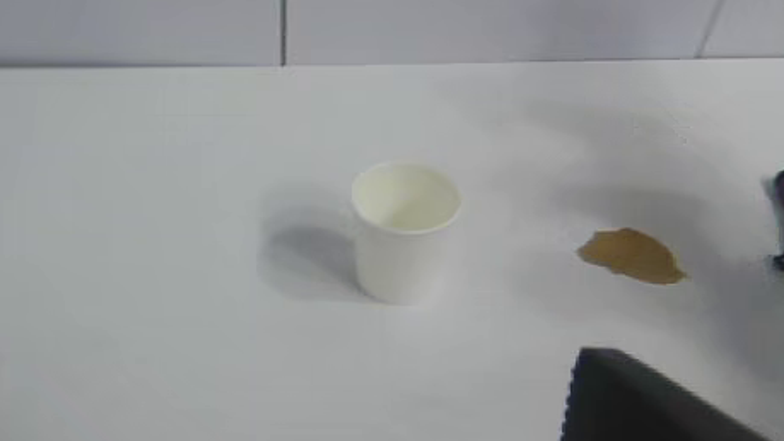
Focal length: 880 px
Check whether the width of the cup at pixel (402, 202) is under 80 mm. yes
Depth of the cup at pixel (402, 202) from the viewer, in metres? 0.628 m
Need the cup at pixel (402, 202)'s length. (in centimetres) 9.6 cm
